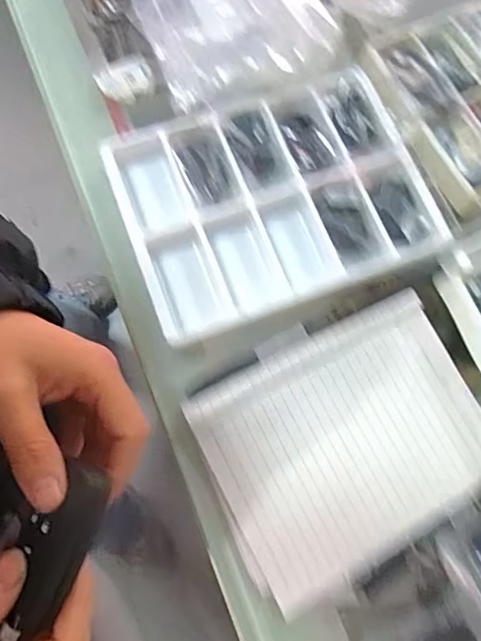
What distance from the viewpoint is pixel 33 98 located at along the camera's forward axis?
1762mm

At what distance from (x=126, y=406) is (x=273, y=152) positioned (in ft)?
0.827

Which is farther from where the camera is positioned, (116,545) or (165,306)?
(116,545)

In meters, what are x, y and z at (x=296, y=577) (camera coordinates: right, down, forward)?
(0.038, 0.170, 0.330)

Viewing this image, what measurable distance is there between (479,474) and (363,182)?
0.236 metres

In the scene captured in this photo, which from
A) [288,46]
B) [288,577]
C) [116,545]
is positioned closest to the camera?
[288,577]

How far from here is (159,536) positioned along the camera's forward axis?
1086 millimetres

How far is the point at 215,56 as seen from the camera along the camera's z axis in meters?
0.397

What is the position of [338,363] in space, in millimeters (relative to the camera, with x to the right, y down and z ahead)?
(73, 32, 358)

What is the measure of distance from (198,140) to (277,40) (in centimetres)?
11.1

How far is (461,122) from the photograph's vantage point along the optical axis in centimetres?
39.4

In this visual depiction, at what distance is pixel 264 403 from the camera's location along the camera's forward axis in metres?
0.350

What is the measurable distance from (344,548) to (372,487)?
0.045 metres

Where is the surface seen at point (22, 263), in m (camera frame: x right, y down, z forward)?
(-0.118, -0.031, 0.263)

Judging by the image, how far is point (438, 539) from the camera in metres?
0.334

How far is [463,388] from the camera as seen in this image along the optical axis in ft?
1.185

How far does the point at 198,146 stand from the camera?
1.259 ft

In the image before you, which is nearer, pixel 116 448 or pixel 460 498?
pixel 116 448

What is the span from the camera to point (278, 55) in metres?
0.391

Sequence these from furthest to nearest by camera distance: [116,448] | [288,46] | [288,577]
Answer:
[288,46] > [288,577] > [116,448]

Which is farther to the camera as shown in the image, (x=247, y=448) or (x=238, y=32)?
(x=238, y=32)

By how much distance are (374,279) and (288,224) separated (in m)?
0.080
